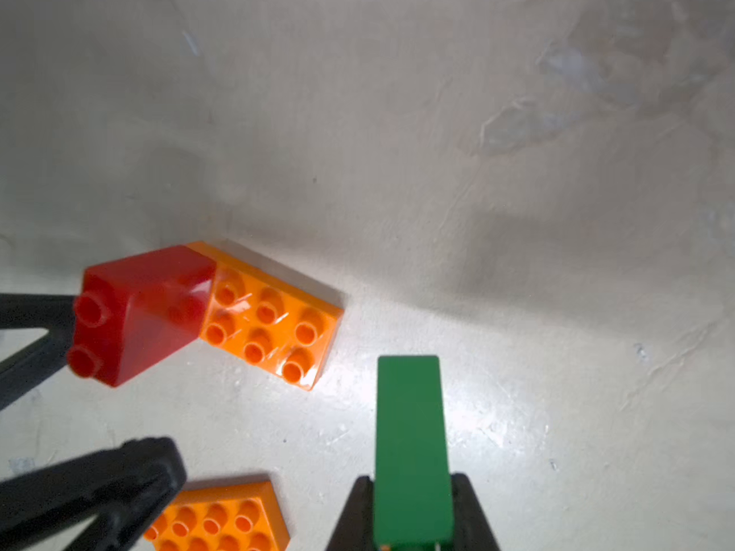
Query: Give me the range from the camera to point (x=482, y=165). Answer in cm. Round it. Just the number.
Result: 13
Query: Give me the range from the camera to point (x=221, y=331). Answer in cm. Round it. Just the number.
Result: 15
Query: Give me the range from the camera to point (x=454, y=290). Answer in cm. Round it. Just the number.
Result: 14
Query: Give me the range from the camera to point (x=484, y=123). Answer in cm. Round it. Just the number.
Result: 13
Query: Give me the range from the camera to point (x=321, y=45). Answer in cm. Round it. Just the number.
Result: 13
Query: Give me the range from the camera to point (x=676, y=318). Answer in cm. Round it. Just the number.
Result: 12
